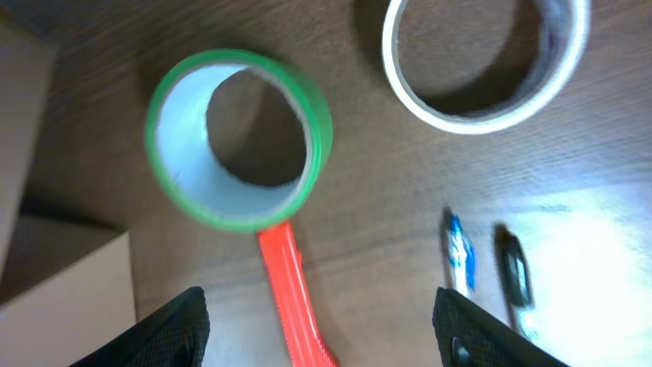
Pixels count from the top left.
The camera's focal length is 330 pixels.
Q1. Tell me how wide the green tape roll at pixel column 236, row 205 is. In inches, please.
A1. 3.5 in.

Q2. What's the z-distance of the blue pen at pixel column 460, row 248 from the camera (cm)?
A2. 20.8 cm.

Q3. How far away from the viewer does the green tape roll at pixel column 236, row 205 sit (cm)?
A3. 18.9 cm.

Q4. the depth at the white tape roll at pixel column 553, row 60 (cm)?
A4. 16.1 cm.

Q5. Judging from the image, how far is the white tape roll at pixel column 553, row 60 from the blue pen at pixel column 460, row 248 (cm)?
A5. 11.5 cm.

